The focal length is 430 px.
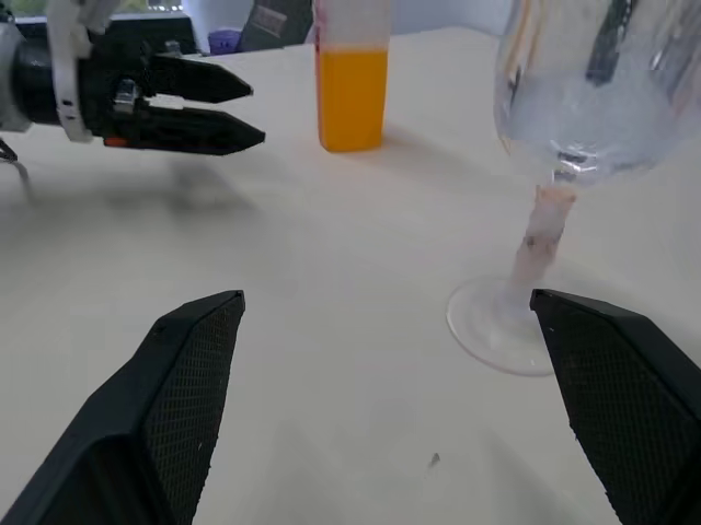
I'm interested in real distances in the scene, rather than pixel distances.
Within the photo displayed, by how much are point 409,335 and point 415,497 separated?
0.250 feet

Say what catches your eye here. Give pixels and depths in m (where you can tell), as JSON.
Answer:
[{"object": "bottle", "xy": [352, 77], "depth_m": 0.335}, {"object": "wine glass", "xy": [559, 142]}]

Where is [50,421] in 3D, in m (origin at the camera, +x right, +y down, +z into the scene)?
(-0.119, 0.064, 0.174)

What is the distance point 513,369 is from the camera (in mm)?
192

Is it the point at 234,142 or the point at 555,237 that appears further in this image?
the point at 234,142

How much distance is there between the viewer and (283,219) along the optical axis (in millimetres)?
286

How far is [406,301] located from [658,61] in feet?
0.465

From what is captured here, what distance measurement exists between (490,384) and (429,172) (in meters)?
0.199

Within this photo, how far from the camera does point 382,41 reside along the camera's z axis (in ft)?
1.071

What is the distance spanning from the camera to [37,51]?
0.778 feet

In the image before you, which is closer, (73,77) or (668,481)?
(668,481)

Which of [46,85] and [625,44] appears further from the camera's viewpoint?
[46,85]

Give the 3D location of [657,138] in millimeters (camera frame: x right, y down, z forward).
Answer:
(101, -40, 137)

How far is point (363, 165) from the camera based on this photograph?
35.0 cm

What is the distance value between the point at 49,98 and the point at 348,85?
0.201 metres

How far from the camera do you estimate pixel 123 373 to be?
6.5 centimetres

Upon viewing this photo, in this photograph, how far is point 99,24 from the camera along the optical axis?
237mm

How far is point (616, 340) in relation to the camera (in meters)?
0.073
